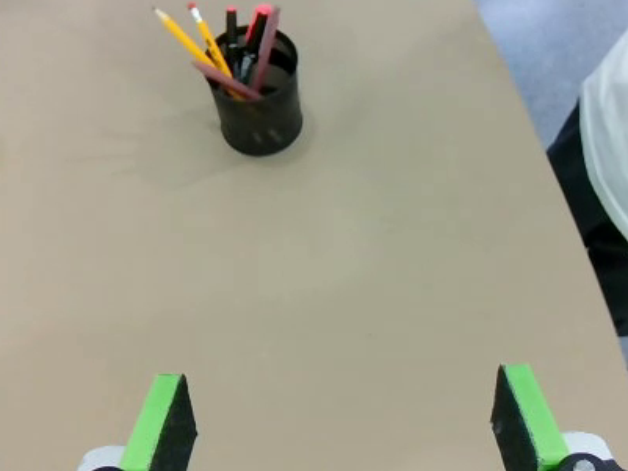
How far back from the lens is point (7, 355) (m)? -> 0.482 metres
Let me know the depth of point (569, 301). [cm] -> 49.1 centimetres
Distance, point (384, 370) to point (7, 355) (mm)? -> 353 millimetres
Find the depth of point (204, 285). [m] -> 0.504 metres
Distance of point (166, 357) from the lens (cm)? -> 48.2 centimetres
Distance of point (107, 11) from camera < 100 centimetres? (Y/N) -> Y
